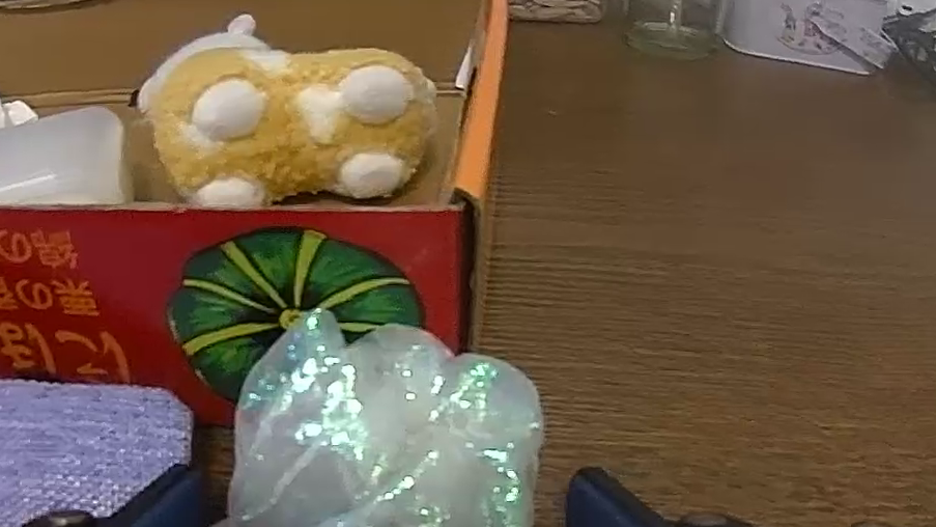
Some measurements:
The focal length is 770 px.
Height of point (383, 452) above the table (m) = 0.058
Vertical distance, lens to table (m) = 0.148
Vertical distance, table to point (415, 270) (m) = 0.057
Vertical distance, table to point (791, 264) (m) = 0.000
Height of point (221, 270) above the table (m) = 0.055
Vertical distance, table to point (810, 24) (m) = 0.027
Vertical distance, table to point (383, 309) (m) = 0.047
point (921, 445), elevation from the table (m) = 0.000
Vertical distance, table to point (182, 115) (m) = 0.048
